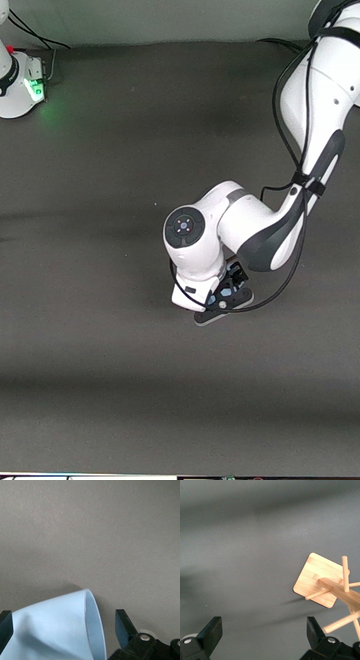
1. distance left right from fingers to the cup @ 51,632 in metres?
left by 0.009 m
2. camera to the cup @ 51,632 distance pls
[metres]
around 0.143 m
